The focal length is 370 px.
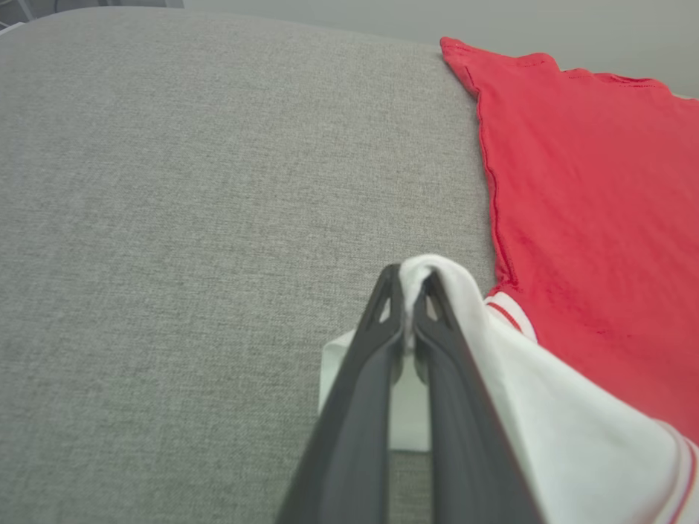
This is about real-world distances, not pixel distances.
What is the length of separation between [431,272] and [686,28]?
26.76 inches

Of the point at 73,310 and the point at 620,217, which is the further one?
the point at 620,217

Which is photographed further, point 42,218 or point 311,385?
point 42,218

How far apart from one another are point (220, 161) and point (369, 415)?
7.09 inches

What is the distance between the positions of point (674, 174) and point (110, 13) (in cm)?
48.3

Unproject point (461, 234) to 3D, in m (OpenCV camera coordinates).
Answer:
(0.058, -0.014, 0.183)

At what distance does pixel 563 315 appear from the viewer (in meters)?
0.16

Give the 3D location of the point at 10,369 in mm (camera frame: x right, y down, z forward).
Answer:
(-124, 39, 143)

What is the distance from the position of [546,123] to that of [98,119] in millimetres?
296

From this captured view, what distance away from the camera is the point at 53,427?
13.4 cm

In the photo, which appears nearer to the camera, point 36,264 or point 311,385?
point 311,385

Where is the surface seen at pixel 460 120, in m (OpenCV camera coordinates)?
(0.078, -0.100, 0.243)

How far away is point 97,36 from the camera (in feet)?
0.97

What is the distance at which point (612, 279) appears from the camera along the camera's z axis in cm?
17.0

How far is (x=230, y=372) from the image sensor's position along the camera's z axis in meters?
0.14

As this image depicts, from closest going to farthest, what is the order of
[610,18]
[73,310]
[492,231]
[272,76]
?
1. [73,310]
2. [492,231]
3. [272,76]
4. [610,18]

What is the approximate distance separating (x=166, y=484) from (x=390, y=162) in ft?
0.59

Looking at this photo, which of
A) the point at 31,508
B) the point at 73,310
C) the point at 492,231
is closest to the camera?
the point at 31,508

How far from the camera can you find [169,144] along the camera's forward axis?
21.3cm

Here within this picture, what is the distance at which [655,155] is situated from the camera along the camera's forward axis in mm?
238

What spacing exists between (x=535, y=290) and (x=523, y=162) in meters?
0.09

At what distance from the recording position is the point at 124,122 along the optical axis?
0.22 m

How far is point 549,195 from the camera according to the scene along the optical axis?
0.653 feet
